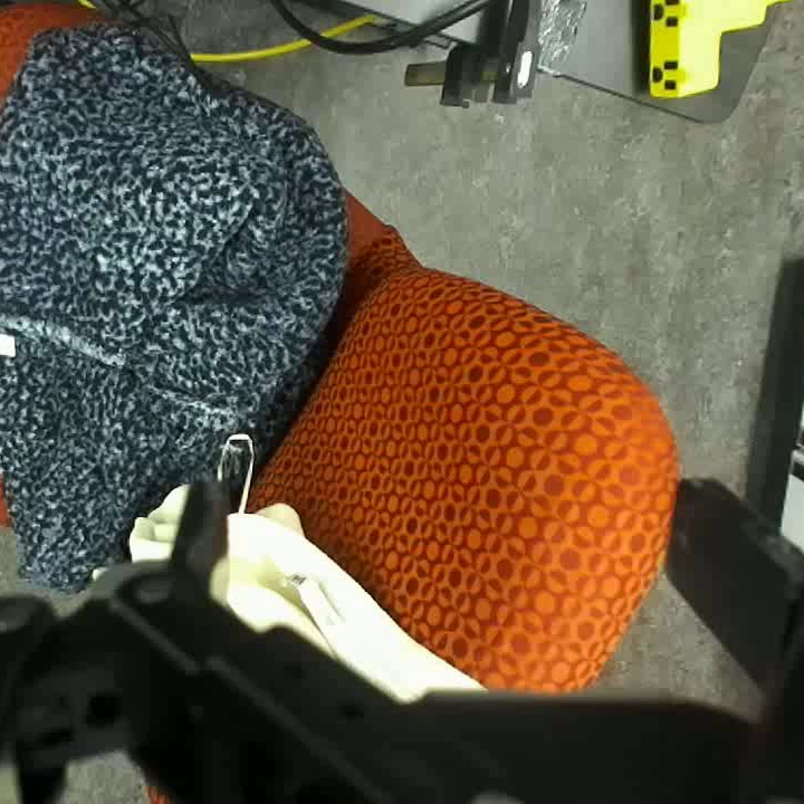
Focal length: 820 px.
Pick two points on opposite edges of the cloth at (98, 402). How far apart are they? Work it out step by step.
Actual size ≈ 51.3 cm
Edge pixels: (32, 579), (219, 84)
Size in pixels = √((219 - 32)² + (579 - 84)²) = 529 px
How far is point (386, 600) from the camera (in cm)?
58.0
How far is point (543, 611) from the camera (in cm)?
48.3
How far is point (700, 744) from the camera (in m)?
0.09
